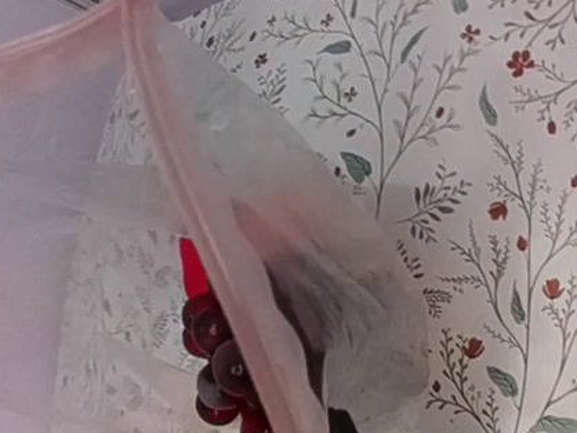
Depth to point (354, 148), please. 0.335 m
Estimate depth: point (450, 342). 0.257 m
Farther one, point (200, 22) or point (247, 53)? point (200, 22)
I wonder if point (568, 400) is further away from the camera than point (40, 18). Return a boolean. false
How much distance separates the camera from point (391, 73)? 0.328 m
